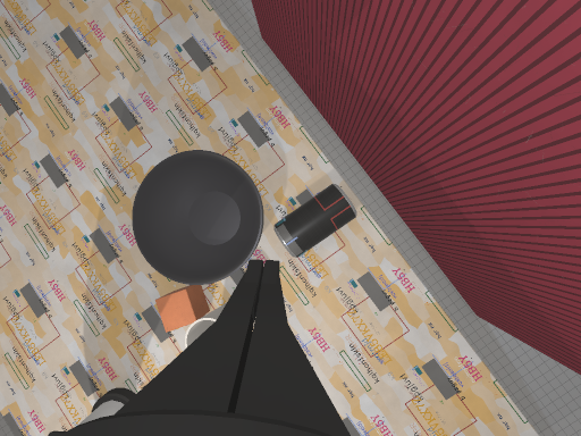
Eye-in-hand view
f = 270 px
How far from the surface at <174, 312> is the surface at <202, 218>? 6.4 inches
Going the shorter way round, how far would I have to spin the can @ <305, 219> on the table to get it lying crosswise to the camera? 35°
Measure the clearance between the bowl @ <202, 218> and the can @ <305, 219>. 0.7 inches
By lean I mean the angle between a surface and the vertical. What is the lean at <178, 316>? 90°
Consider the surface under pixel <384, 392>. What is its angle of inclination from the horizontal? 0°
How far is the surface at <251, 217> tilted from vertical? 51°
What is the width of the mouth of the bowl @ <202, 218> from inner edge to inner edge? 7.9 inches
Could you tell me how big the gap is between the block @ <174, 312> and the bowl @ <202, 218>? 0.6 inches
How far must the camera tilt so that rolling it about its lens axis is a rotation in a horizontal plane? 5°
